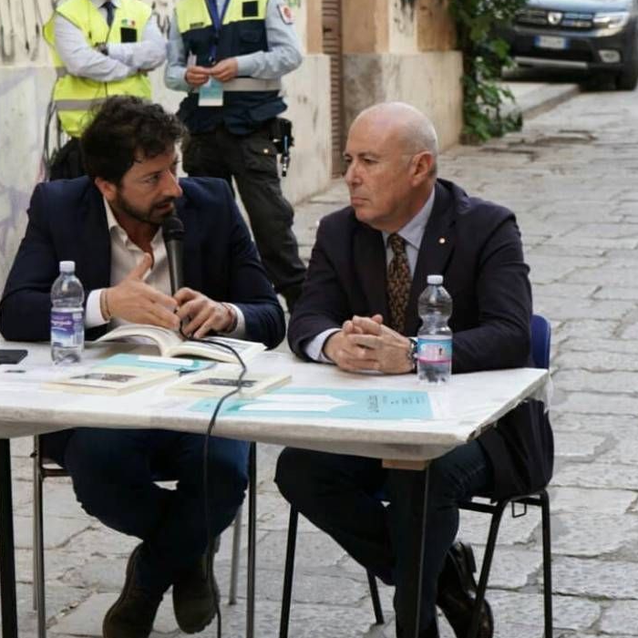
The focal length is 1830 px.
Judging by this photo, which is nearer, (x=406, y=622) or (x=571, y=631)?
(x=406, y=622)

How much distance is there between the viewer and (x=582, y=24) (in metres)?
21.5

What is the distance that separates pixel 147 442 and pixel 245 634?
64 cm

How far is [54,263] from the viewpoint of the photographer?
466cm

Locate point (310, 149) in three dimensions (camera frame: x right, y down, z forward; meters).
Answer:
(-0.06, -1.25, 13.56)

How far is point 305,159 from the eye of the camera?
44.2ft

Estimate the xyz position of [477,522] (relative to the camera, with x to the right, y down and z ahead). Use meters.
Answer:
(0.50, 0.65, 5.83)

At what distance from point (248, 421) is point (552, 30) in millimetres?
18655

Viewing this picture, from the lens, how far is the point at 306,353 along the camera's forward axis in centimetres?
434

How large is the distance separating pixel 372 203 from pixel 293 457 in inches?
25.1

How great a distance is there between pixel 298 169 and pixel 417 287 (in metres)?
8.95

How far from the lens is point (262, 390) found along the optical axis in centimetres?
393

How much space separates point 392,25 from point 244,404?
12.0 metres

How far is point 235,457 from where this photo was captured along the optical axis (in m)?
4.44

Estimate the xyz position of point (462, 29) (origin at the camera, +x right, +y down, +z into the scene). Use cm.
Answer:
(137, -276, 1743)

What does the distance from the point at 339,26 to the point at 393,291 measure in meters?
11.1

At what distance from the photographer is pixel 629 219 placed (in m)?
12.6

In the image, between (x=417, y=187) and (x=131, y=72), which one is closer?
(x=417, y=187)

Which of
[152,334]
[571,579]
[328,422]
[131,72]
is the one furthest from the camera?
[131,72]

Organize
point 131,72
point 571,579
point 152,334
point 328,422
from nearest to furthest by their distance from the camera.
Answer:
point 328,422 < point 152,334 < point 571,579 < point 131,72

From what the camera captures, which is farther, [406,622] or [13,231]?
[13,231]

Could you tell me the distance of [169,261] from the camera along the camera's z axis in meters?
4.66

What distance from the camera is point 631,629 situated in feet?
15.6
